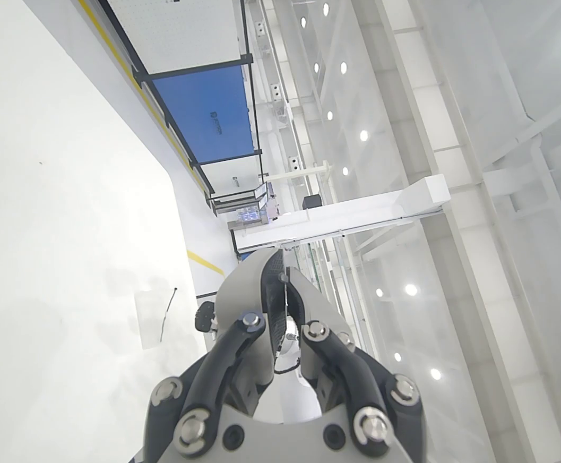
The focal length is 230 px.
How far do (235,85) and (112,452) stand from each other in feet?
7.00

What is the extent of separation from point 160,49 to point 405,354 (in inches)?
196.15

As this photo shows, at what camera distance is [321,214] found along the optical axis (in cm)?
355.3

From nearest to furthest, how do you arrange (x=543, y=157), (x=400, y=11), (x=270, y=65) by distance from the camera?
(x=543, y=157) < (x=400, y=11) < (x=270, y=65)

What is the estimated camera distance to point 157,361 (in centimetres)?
38.3

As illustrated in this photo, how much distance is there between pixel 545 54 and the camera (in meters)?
2.46

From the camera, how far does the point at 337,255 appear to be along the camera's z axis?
4.70 meters

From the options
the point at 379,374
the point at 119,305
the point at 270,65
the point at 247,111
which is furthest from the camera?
the point at 270,65

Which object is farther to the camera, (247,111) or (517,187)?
(517,187)

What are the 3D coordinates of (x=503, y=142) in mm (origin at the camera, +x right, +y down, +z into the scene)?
(2687, -1045, 2952)

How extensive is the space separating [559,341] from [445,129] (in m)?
2.95

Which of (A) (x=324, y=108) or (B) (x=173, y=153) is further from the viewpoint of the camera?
(A) (x=324, y=108)

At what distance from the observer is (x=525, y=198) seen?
277.6cm

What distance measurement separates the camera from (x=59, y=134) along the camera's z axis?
12.05 inches

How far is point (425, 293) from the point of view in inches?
139.40

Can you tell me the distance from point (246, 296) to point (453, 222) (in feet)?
12.62

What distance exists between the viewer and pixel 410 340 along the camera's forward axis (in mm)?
3823

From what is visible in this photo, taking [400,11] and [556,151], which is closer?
[556,151]

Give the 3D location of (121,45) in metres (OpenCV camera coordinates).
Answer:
(-1.012, -1.158, 1.675)

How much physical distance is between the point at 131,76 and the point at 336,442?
2.25 m

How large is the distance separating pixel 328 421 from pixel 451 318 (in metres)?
4.17

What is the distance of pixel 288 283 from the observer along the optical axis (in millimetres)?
116

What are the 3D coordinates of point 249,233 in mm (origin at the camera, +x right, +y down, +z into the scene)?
(-449, 73, 3525)
